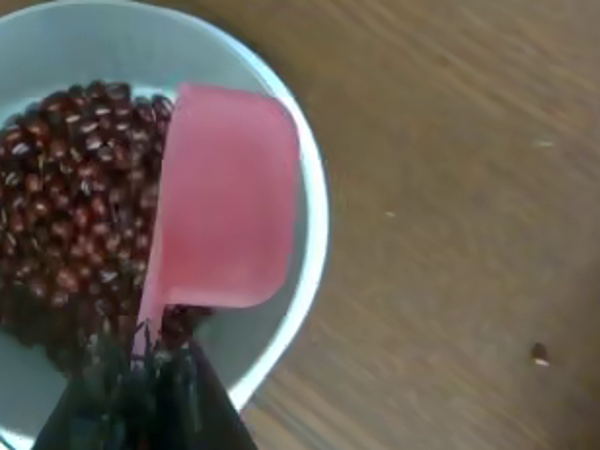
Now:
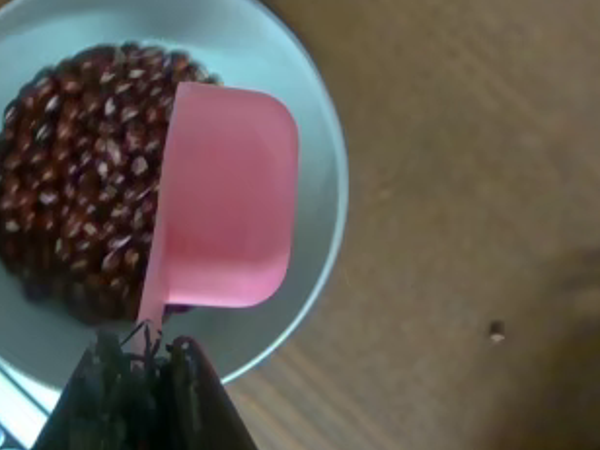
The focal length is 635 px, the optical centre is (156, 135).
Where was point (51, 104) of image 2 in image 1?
[19, 150]
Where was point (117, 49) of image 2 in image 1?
[82, 90]
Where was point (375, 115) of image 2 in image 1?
[369, 134]
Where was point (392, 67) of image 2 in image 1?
[381, 83]
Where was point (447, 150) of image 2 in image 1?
[452, 163]
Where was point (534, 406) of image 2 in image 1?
[599, 439]
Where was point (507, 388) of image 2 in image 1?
[563, 420]
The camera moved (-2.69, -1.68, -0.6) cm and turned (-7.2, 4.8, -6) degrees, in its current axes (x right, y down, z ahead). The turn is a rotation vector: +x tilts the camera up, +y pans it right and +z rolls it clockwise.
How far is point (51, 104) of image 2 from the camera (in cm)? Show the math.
In image 1: (19, 150)
Lens distortion: small
Without the rotation = (19, 150) rotated by (7.2, -4.8, 6) degrees = (-35, 52)
Shift in x = -35 - 51 = -86 px
Pixels from centre = -35 - 156 = -191 px
Depth = (focal length * move right - pixels from centre * move ahead) / shift = (635 * (-2.69) - (-191) * (-0.6)) / (-86) = (-1708.15 - 114.6) / (-86) = -1822.75 / (-86) = 21.2 cm
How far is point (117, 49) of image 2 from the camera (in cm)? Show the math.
In image 1: (82, 90)
Lens distortion: small
Without the rotation = (82, 90) rotated by (7.2, -4.8, 6) degrees = (35, -3)
Shift in x = 35 - 117 = -82 px
Pixels from centre = 35 - 156 = -121 px
Depth = (focal length * move right - pixels from centre * move ahead) / shift = (635 * (-2.69) - (-121) * (-0.6)) / (-82) = (-1708.15 - 72.6) / (-82) = -1780.75 / (-82) = 21.7 cm
